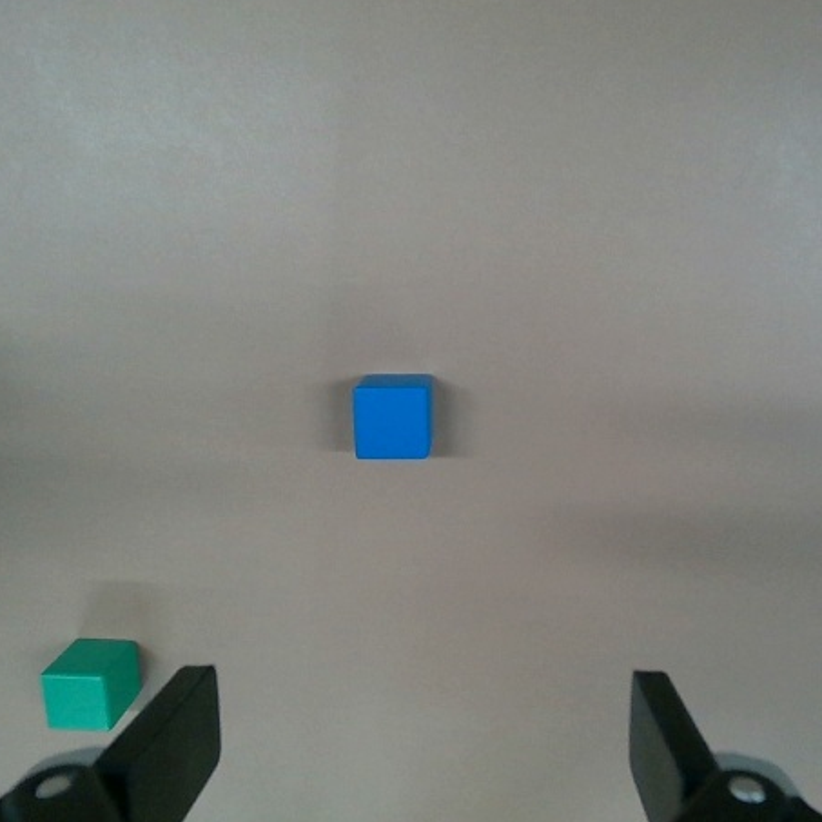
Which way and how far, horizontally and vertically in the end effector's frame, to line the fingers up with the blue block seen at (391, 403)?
left: 4.3 cm, then up: 4.4 cm
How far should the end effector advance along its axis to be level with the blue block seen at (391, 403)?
30.5 cm
